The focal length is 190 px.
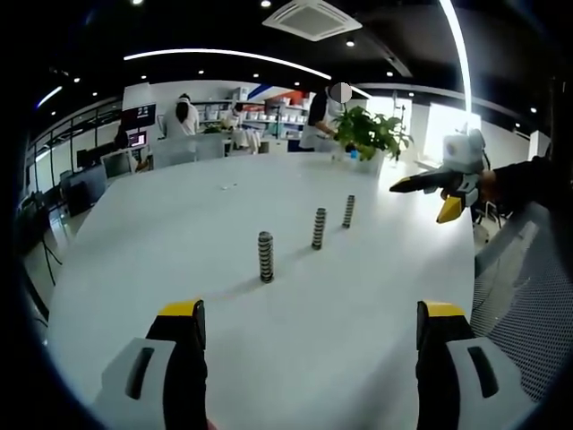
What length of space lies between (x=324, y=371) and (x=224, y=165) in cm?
88.6

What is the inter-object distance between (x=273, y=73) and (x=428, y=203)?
4657 mm

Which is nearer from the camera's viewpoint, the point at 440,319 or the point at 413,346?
the point at 440,319

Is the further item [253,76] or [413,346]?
[253,76]

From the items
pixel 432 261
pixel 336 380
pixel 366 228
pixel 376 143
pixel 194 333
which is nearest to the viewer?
pixel 194 333

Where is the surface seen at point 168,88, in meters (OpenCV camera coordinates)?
(-2.800, -2.775, 2.469)

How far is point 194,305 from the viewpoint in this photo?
0.082 metres

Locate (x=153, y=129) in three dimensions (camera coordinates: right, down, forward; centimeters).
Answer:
(-264.4, -162.1, 228.7)

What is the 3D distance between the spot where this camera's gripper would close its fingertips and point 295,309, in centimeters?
6.1

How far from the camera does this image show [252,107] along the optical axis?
366.6cm

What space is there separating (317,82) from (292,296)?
5.421 m

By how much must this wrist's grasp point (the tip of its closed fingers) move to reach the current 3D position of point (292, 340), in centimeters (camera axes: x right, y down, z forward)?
(-1.2, 4.3, 2.1)

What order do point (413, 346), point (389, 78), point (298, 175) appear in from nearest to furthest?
1. point (413, 346)
2. point (298, 175)
3. point (389, 78)

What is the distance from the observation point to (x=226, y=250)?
0.244 meters

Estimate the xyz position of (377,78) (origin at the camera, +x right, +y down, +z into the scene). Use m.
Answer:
(1.731, -3.282, 3.200)

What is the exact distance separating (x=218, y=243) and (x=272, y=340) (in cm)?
17.0

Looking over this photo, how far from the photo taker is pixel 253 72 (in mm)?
3254

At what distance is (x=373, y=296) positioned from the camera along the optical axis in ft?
0.618

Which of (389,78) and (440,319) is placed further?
(389,78)

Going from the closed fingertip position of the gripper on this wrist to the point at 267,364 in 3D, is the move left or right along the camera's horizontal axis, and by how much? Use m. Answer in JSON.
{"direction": "left", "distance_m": 0.031}

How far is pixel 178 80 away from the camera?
2.487 m

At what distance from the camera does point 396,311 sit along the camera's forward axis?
0.168m

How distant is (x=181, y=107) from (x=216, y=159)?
1283 mm

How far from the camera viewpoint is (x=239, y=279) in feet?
0.645

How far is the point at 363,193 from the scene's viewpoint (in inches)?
21.14

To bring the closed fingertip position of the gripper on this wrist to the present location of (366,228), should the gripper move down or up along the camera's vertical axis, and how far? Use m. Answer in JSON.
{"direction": "up", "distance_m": 0.043}

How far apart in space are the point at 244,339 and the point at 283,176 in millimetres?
580
